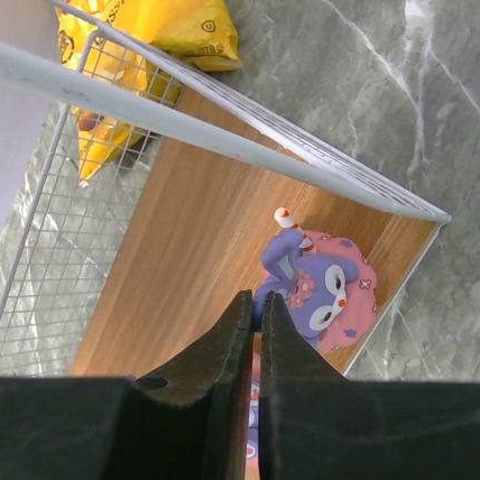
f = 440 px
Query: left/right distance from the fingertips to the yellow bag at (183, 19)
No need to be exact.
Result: 5 cm to the left, roughly.
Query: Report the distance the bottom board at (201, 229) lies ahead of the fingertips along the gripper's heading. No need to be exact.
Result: 11 cm ahead.
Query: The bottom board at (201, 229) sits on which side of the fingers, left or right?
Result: Left, no doubt.
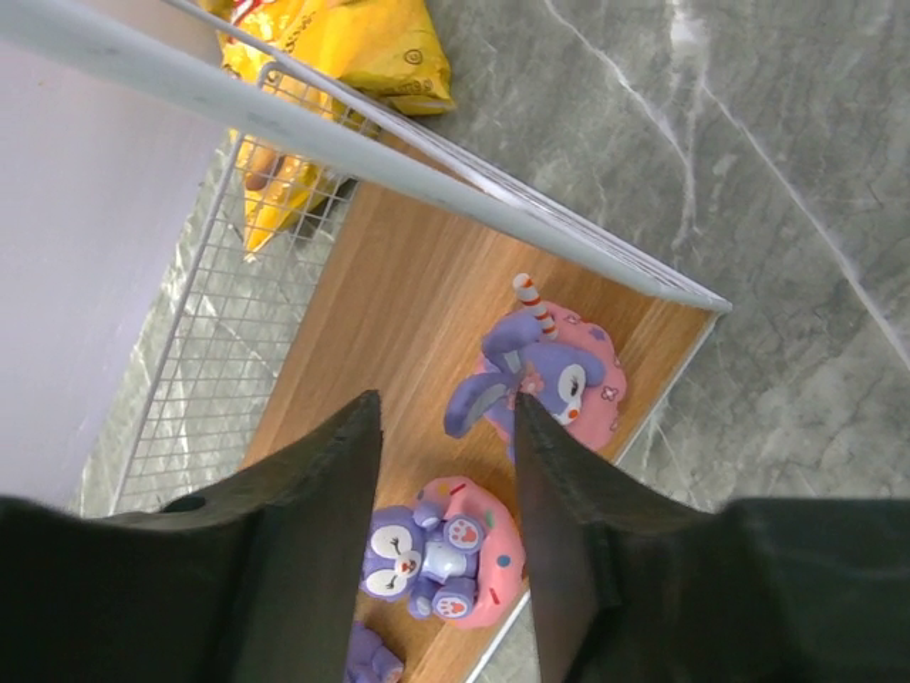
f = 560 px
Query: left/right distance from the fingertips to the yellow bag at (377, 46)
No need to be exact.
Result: 4 cm to the left, roughly.
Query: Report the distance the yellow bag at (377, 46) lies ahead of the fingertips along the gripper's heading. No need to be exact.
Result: 20 cm ahead.
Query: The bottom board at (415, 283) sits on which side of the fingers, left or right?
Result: Left, no doubt.
